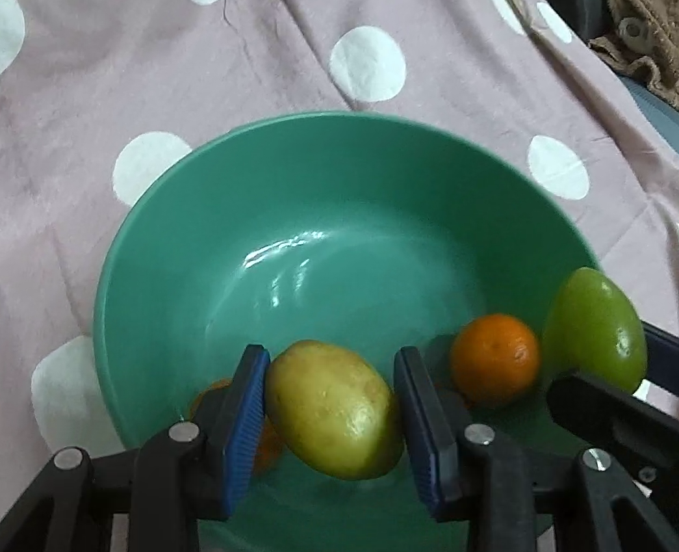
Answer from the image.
How far does the camera sit from the green bowl near (336, 169)? (in centimetres)
21.6 cm.
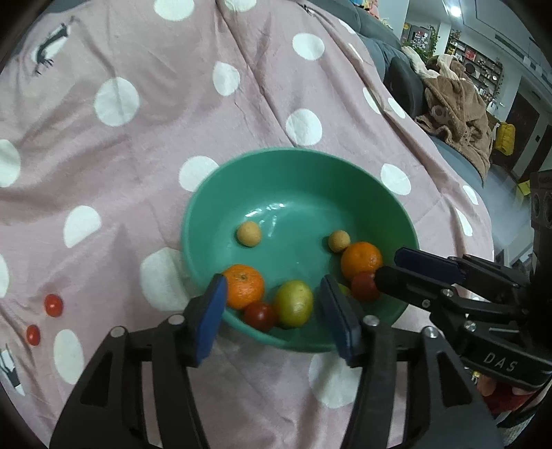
How far does the camera sit from the yellow-green fruit near (294, 303)? (in centimetres)
16.7 cm.
